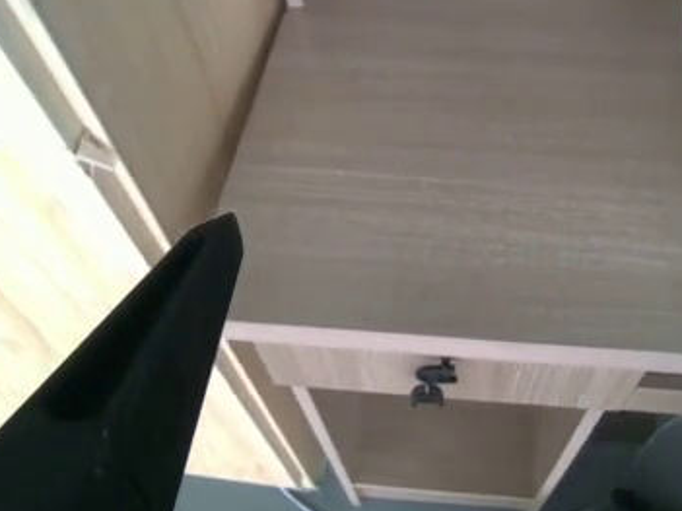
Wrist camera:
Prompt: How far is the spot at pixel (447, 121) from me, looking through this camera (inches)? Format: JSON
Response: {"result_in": 20.1}

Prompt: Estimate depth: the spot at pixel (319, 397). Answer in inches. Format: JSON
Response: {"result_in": 26.1}

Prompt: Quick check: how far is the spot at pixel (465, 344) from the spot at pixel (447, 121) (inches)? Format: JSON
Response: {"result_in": 7.7}

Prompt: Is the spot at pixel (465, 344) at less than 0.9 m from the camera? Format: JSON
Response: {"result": true}

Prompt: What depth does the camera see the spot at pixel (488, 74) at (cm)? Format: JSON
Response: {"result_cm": 53.7}

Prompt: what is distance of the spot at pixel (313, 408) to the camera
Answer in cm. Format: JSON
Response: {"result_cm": 65.0}

